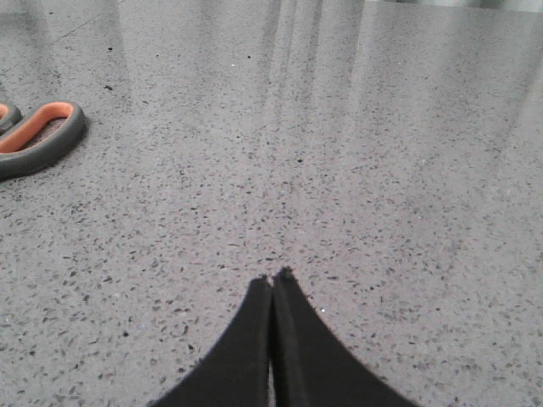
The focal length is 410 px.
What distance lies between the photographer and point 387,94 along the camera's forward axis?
327 millimetres

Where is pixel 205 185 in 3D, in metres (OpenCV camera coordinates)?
(-0.037, -0.005, 0.224)

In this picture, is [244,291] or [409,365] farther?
[244,291]

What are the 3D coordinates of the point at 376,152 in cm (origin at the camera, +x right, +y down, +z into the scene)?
(6.3, -2.6, 25.8)

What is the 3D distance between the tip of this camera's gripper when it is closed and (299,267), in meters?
0.063

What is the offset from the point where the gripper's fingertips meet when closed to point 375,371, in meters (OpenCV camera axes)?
(0.034, 0.029, 0.027)

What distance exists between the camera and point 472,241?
0.650 ft

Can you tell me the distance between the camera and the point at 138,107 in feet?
0.961

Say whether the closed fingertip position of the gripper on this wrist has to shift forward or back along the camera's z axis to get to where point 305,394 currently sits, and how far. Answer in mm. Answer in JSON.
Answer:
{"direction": "back", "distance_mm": 55}

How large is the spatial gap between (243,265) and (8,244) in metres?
0.104

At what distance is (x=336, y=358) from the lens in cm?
7.4

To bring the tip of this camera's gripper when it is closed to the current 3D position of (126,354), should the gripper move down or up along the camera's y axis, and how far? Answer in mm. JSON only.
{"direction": "down", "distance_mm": 24}

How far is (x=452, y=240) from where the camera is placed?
198 mm

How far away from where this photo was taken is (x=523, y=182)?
239 millimetres

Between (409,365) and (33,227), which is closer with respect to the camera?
(409,365)

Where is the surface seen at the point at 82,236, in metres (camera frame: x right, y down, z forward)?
(-0.087, 0.019, 0.189)

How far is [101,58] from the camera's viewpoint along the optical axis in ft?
1.186

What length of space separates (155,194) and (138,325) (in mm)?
79

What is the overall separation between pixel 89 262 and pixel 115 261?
0.011 m

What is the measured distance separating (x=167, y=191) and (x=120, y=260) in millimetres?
51

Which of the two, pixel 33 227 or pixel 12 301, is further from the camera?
pixel 33 227

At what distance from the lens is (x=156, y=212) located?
8.07 inches

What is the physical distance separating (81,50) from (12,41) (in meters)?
0.072

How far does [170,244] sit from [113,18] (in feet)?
1.211

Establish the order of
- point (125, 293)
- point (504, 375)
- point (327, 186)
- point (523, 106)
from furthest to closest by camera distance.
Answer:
point (523, 106) → point (327, 186) → point (125, 293) → point (504, 375)

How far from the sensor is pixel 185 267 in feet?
0.583

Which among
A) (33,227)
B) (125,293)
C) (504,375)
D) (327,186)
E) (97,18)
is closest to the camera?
(504,375)
